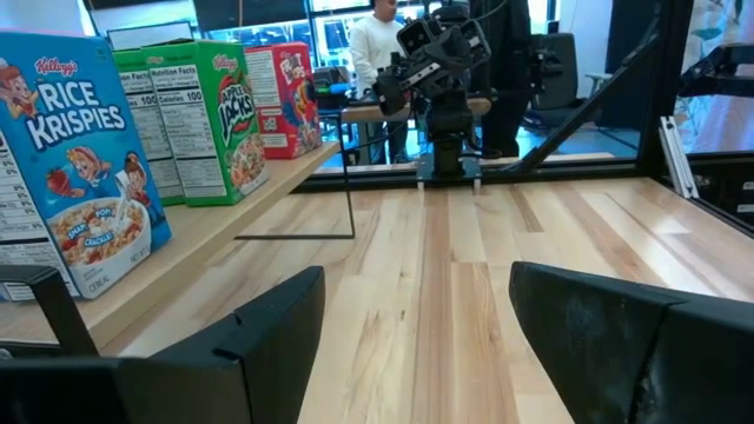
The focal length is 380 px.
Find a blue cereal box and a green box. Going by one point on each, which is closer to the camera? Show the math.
Blue cereal box: pixel (83, 216), depth ≈ 18.5 cm
Green box: pixel (130, 58), depth ≈ 27.2 cm
Comparison: 18.5 < 27.2
Answer: blue cereal box
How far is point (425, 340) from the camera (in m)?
0.36
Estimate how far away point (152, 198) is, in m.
0.23
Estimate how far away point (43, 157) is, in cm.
16.9
